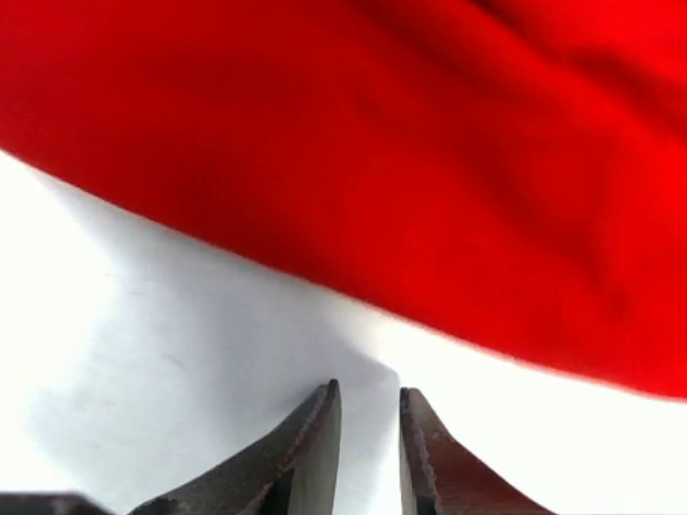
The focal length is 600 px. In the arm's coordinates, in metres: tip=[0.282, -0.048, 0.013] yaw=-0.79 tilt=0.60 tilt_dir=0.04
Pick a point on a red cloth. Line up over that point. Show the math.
Red cloth: at (600, 165)
Where the gripper would land: (359, 387)
Error right in the image ≈ 0.065 m
Error up in the image ≈ 0.053 m
Image right, in the arm's axes = (cos(yaw), sin(yaw)) = (cos(-0.79), sin(-0.79)) = (0.704, -0.710)
Image up, in the arm's axes = (-sin(yaw), cos(yaw)) = (0.710, 0.704)
Move = error right × image right + error up × image up = 0.065 × (0.704, -0.710) + 0.053 × (0.710, 0.704) = (0.083, -0.009) m
New position = tip + move = (0.282, -0.048) + (0.083, -0.009) = (0.365, -0.057) m
Length of the move = √(0.083² + (-0.009)²) = 0.083 m
Lined up before moving (within 0.02 m)? 0.083 ≥ 0.02, so no
